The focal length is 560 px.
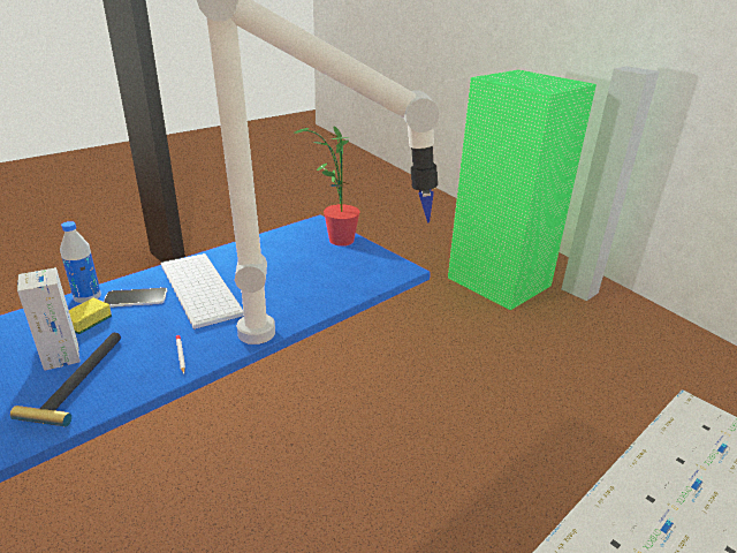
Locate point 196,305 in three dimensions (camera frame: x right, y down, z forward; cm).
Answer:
(-44.3, 7.6, 143.8)

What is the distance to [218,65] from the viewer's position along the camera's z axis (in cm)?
103.1

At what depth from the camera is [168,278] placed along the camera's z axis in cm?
156.3

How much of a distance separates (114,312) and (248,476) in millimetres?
976

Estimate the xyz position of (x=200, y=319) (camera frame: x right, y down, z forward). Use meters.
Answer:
(-0.415, 0.107, 1.385)

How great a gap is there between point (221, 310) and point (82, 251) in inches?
14.76

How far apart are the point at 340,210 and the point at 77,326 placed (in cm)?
82.2

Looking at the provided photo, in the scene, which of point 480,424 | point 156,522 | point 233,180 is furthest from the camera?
point 480,424

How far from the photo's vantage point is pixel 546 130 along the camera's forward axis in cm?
266.1

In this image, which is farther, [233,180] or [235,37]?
[233,180]

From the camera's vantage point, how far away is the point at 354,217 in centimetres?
174.1

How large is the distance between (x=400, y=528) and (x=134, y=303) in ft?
3.894

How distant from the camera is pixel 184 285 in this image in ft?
5.002

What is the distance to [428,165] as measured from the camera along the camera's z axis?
3.867 ft

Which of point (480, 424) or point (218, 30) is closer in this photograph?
point (218, 30)

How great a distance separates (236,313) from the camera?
1418 millimetres

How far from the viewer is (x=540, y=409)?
97.27 inches
